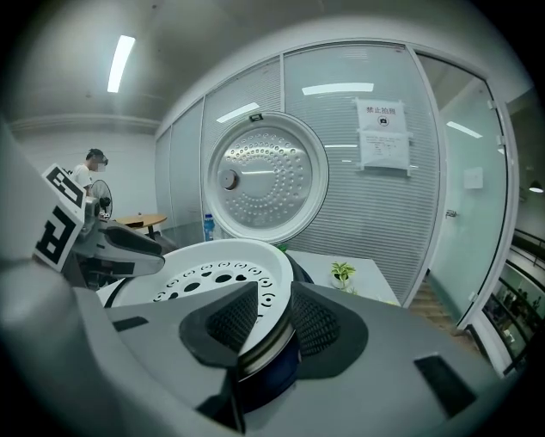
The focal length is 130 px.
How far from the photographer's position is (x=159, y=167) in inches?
83.87

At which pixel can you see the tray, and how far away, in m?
(204,269), 0.193 m

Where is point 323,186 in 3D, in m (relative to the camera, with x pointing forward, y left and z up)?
(0.201, -0.084, 0.053)

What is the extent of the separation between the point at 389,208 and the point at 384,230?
0.146 meters

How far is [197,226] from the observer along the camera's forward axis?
1643 mm

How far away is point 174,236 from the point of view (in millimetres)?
2200

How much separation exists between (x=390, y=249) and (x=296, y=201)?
2.937 ft

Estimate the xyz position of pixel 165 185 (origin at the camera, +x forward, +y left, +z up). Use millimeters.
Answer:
(2045, 2072, 645)

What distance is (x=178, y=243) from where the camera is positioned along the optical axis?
2142 millimetres

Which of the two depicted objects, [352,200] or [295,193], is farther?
[352,200]

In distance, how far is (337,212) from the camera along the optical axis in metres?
0.809

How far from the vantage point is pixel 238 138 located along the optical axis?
0.249 meters

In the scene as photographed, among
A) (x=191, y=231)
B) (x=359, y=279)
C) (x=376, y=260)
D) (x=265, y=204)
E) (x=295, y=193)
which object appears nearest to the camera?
(x=295, y=193)

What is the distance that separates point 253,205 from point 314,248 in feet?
2.589

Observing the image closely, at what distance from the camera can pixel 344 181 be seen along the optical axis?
2.469ft

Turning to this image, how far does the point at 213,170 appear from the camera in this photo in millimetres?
277

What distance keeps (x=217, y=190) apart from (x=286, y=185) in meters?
0.164

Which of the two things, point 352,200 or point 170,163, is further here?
point 170,163
